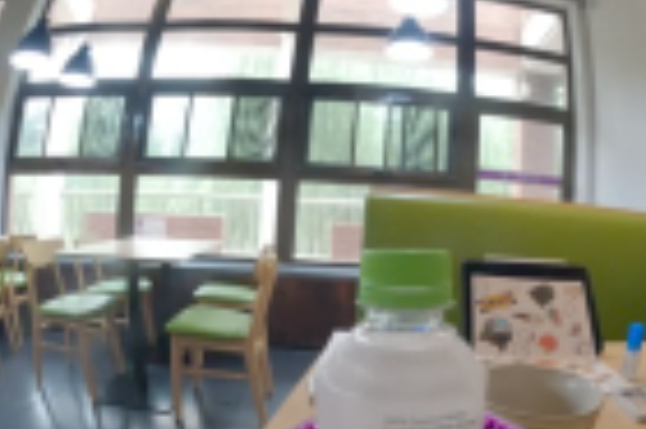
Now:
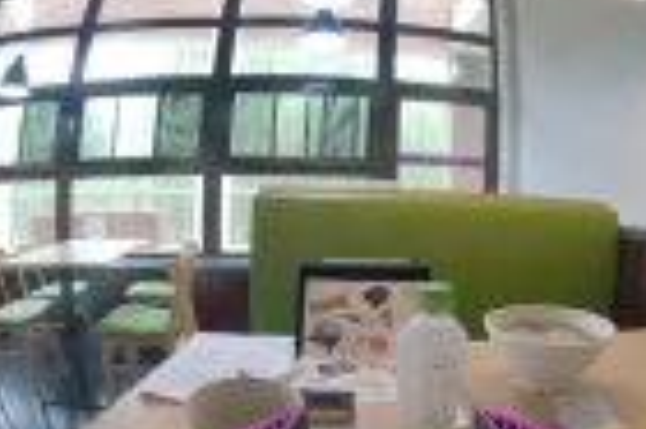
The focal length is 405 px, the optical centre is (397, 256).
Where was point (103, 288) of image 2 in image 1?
[169, 287]
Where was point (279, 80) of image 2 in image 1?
[357, 89]
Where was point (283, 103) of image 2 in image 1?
[363, 112]
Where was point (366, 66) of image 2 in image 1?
[446, 80]
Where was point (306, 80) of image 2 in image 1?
[385, 91]
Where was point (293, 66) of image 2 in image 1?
[369, 76]
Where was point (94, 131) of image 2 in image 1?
[162, 129]
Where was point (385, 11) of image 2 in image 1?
[463, 25]
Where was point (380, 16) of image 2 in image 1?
[459, 29]
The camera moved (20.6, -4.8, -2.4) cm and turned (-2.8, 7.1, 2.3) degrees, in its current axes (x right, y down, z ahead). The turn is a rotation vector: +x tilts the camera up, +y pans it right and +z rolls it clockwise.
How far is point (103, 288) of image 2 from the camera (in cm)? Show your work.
Same point in image 1: (169, 287)
Lens distortion: too large to triangulate
Depth ~ 251.5 cm
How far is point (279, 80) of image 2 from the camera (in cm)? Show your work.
Same point in image 1: (357, 89)
Lens distortion: too large to triangulate
Depth ~ 287.8 cm
